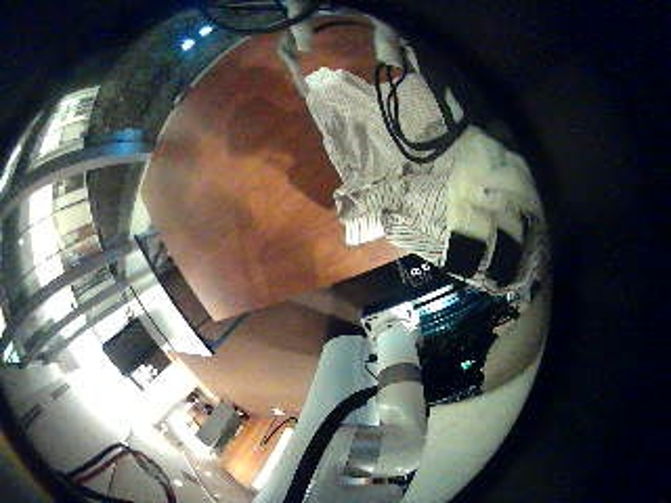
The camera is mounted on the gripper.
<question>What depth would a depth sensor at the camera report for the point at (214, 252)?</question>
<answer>39.7cm.</answer>
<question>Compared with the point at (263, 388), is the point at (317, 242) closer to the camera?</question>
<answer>Yes.</answer>
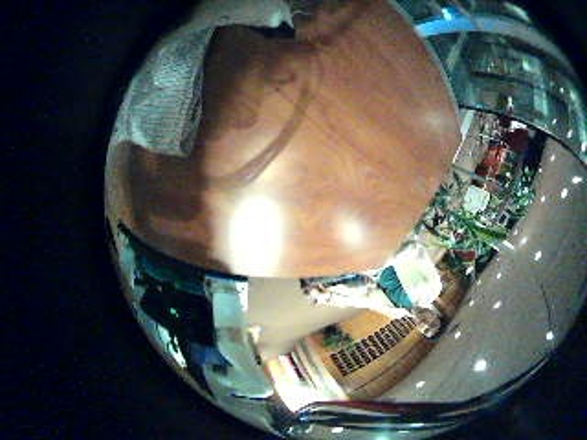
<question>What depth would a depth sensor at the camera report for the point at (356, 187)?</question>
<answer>26.1cm.</answer>
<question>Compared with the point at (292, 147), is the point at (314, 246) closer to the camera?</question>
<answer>No.</answer>
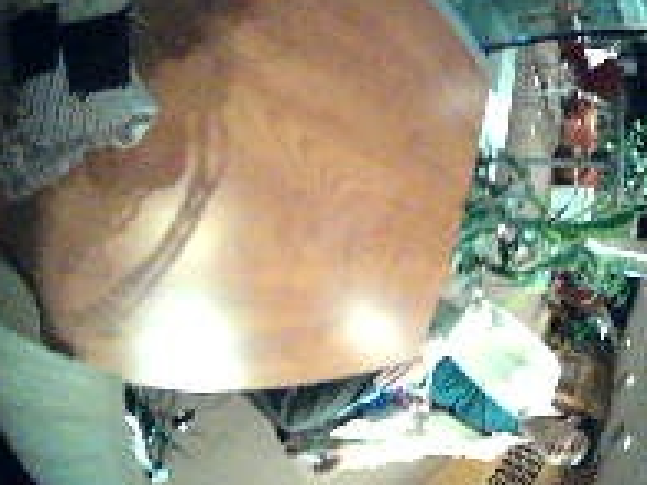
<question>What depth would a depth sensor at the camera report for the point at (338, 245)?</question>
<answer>29.9cm.</answer>
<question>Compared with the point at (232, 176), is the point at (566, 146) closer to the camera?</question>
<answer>No.</answer>
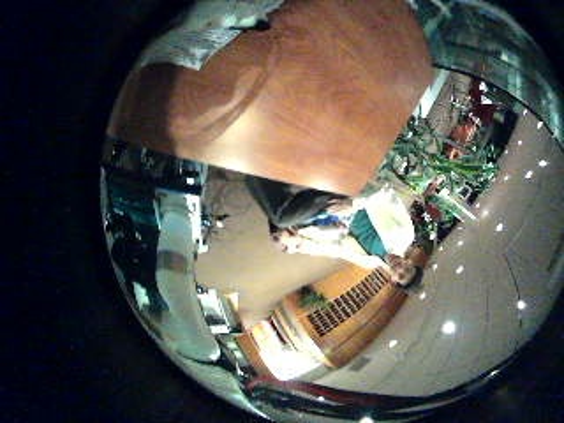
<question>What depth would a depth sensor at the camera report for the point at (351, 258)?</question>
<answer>85.4cm.</answer>
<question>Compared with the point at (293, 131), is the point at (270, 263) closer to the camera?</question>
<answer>No.</answer>
